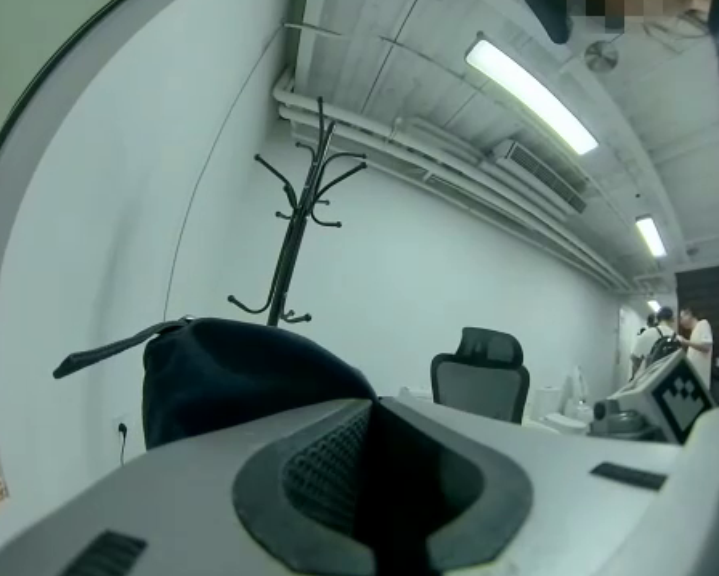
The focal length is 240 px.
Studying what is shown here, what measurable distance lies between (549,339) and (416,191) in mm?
2579

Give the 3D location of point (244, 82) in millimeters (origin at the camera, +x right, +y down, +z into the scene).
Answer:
(-641, -1110, 999)

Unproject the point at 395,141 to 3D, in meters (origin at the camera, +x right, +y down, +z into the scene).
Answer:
(0.306, -1.268, 1.874)

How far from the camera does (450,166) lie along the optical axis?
6.123 feet

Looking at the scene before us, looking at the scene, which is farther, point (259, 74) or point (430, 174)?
point (430, 174)

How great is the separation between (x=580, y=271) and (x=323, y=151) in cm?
428.8

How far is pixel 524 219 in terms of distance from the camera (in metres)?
2.248

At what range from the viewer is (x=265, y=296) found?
178.4 centimetres

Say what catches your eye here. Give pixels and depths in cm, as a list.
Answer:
- coat stand (291,233): 72.0 cm

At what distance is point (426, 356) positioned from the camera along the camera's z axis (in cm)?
213.5

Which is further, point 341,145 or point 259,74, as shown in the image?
point 341,145

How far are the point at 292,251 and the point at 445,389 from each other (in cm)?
85.3

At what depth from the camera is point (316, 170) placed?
749mm

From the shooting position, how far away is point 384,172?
7.149ft

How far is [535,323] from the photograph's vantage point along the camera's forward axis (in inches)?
101.84

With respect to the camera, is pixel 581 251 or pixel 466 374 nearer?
pixel 466 374

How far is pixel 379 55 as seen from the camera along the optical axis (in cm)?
132.0

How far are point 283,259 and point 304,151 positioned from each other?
68.17 inches
